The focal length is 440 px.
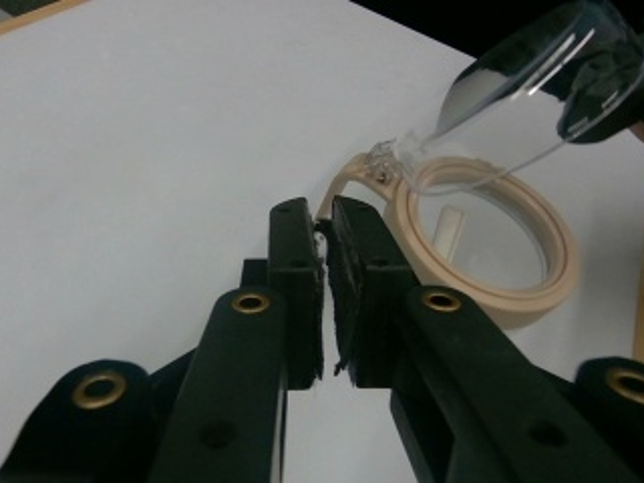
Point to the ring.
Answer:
(506,250)

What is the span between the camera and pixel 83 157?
0.894 ft

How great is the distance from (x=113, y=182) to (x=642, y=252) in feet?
1.275

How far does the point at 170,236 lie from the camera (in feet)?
0.834

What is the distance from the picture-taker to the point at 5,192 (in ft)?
0.796

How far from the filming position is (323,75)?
39.3cm

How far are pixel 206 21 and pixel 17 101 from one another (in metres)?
0.190

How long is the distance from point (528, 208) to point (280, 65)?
0.266 meters

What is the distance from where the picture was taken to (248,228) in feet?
0.893

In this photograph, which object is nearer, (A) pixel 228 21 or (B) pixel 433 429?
(B) pixel 433 429

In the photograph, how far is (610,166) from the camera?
0.413m

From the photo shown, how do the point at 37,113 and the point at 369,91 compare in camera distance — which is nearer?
the point at 37,113

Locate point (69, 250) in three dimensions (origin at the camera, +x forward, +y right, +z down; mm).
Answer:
(232, -141, 5)

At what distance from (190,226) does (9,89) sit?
0.573 ft

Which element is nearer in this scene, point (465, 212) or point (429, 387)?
point (429, 387)

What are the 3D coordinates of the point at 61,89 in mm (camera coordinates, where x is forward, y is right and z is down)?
(304, -191, -111)

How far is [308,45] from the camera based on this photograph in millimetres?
419

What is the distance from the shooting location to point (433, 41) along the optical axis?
18.79 inches
